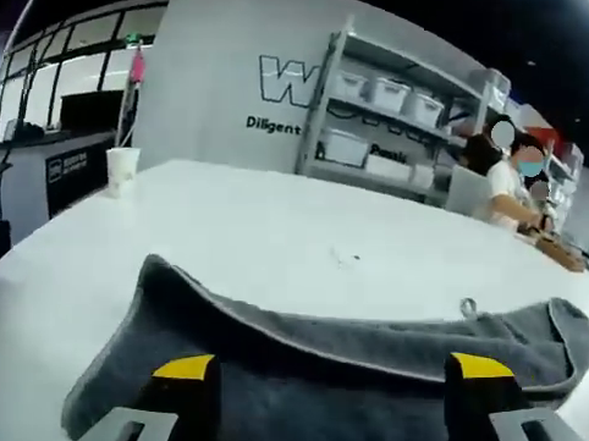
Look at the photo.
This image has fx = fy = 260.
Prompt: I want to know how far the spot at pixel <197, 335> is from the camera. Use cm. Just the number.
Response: 15.5

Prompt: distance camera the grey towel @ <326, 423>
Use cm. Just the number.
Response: 11.3

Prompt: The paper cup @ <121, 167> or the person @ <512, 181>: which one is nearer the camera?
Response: paper cup

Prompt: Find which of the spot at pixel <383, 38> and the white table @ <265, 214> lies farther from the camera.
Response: spot at pixel <383, 38>

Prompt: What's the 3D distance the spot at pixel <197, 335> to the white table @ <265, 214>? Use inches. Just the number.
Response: 12.4

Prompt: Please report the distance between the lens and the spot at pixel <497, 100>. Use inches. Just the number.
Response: 76.2

